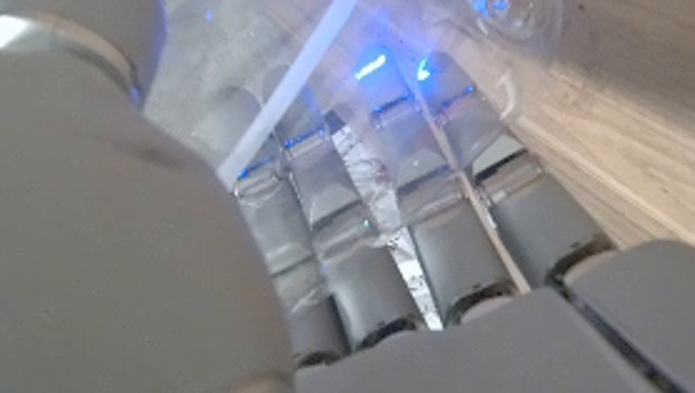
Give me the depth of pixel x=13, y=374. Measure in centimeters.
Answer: Pixel x=13, y=374 sits about 4.9 cm away.
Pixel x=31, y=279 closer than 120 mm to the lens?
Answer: yes
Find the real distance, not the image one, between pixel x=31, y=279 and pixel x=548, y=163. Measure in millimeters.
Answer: 262 mm or so.
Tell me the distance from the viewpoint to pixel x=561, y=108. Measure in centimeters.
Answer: Estimated at 23.2 cm.
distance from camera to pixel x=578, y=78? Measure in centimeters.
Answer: Roughly 20.5 cm from the viewpoint.
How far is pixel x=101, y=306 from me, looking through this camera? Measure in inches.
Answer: 2.1 in or so.
